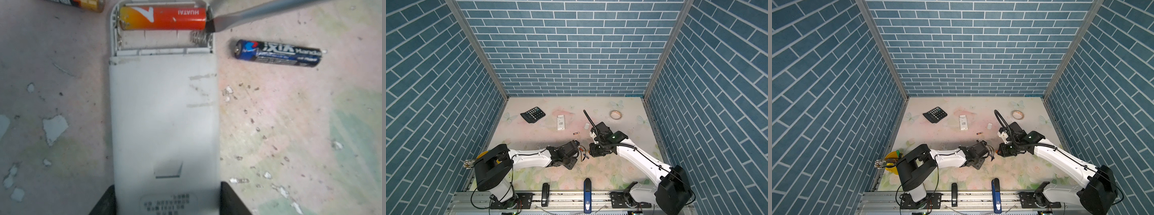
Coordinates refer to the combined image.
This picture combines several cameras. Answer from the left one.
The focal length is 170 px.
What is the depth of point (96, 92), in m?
0.096
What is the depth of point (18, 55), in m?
0.095
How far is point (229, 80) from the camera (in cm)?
9.6
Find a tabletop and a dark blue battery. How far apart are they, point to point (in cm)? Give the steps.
Tabletop: pixel (9, 62), depth ≈ 9.5 cm
Dark blue battery: pixel (277, 52), depth ≈ 8.7 cm
Offset across the image ≈ 14.4 cm
Depth offset = 9.5 − 8.7 = 0.8 cm
Distance = √(offset across the image² + depth offset²) = √(14.4² + 0.8²) = 14.4 cm
